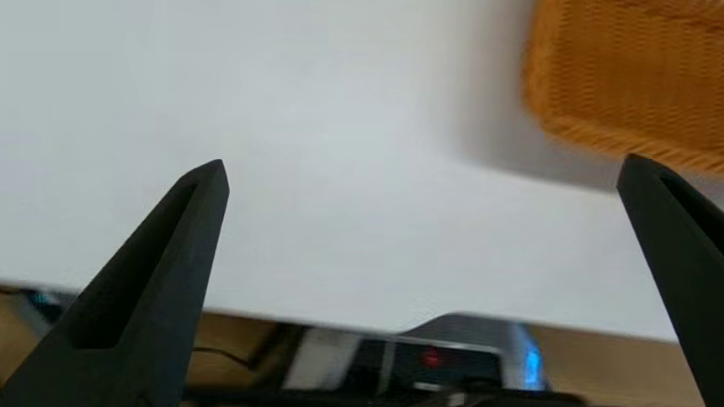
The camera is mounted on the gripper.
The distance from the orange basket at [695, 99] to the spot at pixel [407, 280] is three hundred twenty-eight millimetres.
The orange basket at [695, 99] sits four hundred ninety-nine millimetres from the camera.
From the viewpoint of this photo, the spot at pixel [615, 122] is four hundred eighty-six millimetres away.
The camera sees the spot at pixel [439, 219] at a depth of four hundred sixty-three millimetres.
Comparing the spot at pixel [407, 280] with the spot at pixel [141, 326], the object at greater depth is the spot at pixel [407, 280].
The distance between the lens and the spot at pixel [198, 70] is four hundred thirty-four millimetres.
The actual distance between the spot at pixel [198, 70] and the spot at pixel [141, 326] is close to three hundred eighty-nine millimetres.
